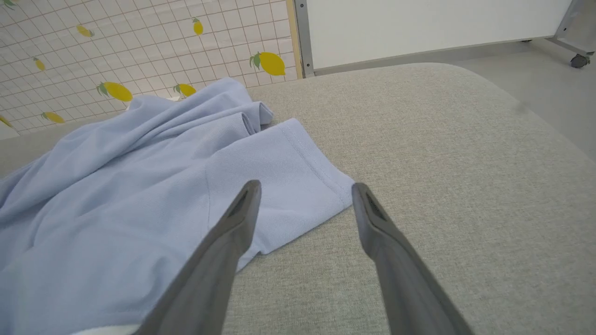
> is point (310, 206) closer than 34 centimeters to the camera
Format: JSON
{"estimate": true}
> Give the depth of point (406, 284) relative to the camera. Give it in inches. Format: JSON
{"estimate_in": 2.5}
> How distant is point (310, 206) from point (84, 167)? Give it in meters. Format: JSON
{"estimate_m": 0.232}
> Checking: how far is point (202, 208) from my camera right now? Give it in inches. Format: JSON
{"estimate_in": 7.6}
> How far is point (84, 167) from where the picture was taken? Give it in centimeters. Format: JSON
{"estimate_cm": 22.4}
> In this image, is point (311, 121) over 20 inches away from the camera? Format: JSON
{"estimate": false}
